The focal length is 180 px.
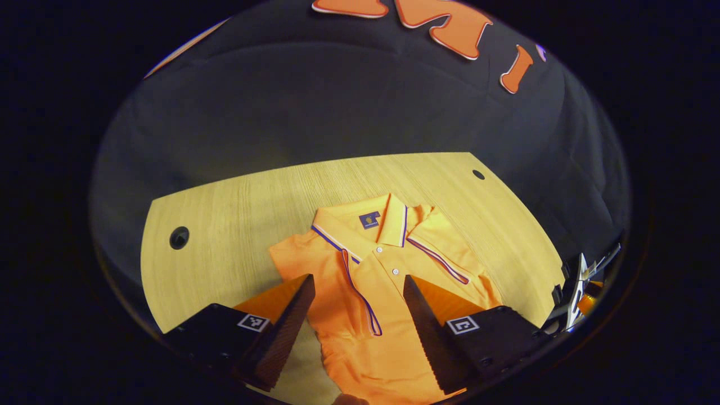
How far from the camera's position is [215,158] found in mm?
267

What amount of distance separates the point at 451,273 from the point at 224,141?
0.499 meters

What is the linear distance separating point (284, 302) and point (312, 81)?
33.0 centimetres

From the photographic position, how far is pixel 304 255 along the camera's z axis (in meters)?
0.264

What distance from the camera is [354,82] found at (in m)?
0.246

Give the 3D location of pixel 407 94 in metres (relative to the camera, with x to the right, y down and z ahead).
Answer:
(0.102, -0.271, 0.303)

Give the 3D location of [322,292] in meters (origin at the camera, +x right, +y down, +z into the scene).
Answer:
(-0.052, 0.138, 0.227)

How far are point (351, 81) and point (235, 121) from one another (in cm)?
21.8

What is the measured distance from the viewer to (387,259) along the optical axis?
28.3cm

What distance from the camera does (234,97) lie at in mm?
182

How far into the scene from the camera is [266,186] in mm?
342

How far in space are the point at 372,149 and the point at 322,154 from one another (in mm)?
126

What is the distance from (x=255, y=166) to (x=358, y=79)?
0.291 meters

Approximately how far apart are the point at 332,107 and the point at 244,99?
160 mm

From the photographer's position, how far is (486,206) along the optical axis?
398 mm

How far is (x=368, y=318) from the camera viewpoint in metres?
0.207

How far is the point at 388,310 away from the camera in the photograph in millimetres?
220

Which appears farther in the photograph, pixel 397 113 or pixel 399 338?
pixel 397 113

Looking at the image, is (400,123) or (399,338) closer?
(399,338)

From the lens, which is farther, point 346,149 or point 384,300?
point 346,149

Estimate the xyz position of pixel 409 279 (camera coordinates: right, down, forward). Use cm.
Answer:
(4.2, 6.8, 13.6)
